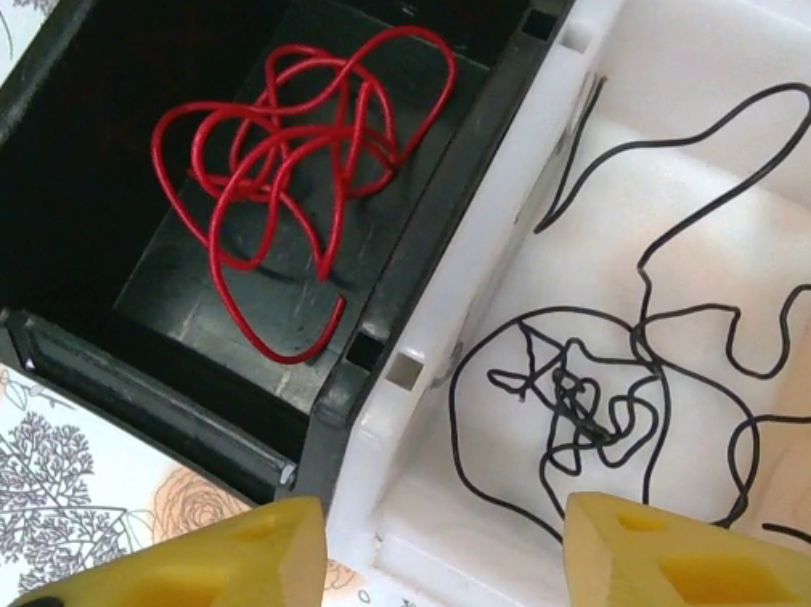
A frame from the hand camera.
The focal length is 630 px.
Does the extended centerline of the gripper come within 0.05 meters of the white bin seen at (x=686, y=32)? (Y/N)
N
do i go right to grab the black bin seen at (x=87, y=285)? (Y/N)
N
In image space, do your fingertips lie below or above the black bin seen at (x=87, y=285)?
below
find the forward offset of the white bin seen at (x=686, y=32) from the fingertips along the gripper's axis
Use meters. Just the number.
0.112
